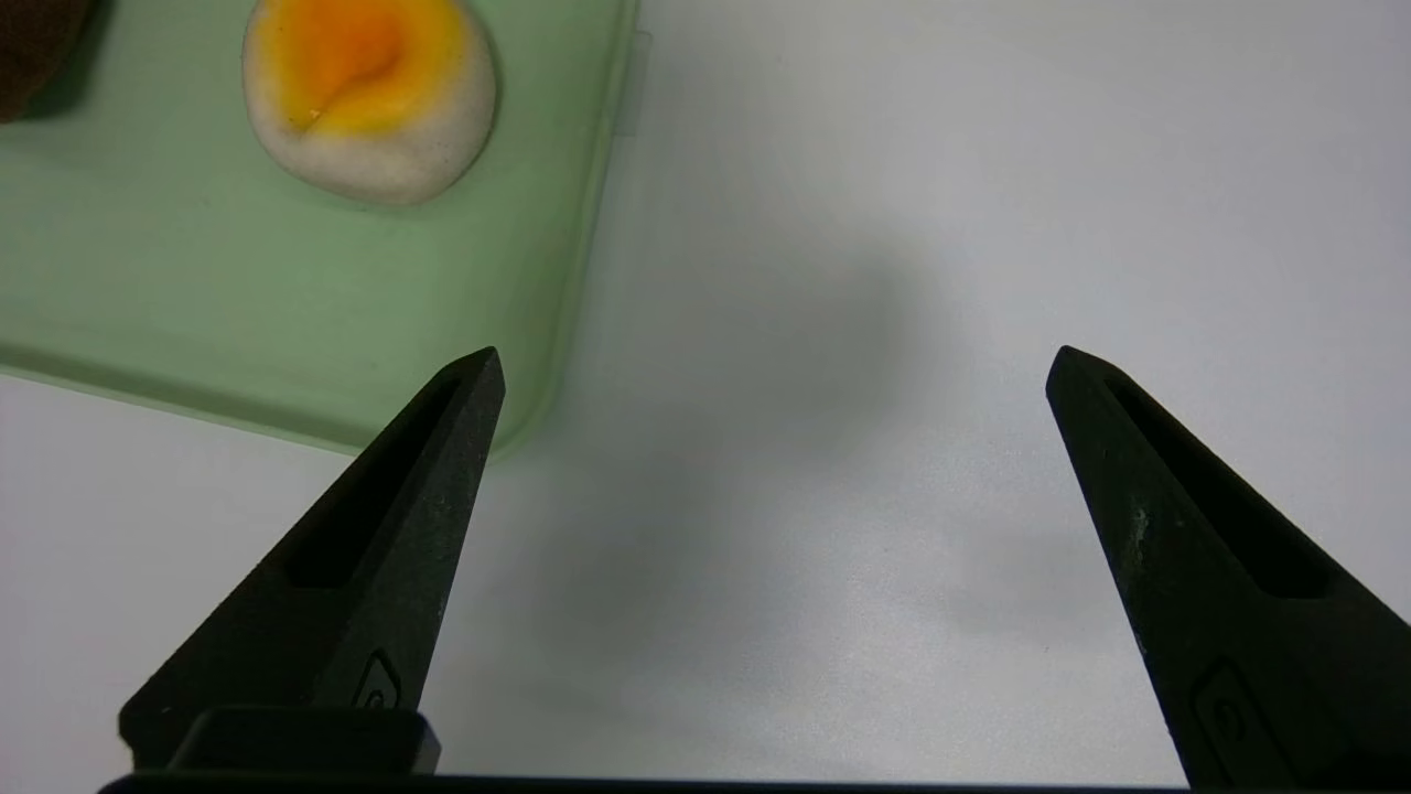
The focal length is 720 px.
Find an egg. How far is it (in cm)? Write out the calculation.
Pixel: (369, 70)
Edge pixels: (246, 102), (494, 102)
Size in the image = 494 - 246 = 248 px
Actual size ≈ 6.4 cm
Depth = focal length * actual size / size in the image = 720 * 6.4 / 248 = 18.6 cm
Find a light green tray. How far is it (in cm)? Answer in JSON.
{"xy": [223, 296], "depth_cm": 22.3}
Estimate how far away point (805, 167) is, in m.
0.209
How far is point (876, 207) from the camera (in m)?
0.208
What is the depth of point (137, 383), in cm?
22.7
